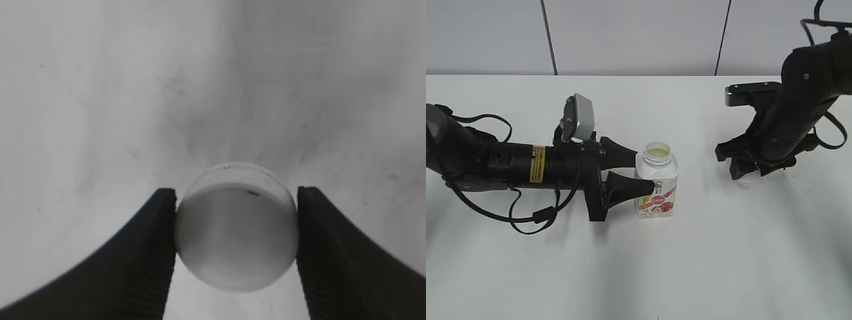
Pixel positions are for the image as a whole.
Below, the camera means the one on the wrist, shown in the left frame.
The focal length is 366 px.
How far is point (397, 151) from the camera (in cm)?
13.7
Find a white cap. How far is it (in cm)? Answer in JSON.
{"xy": [237, 225], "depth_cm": 10.7}
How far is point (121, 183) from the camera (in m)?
0.140
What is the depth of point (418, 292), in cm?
6.5
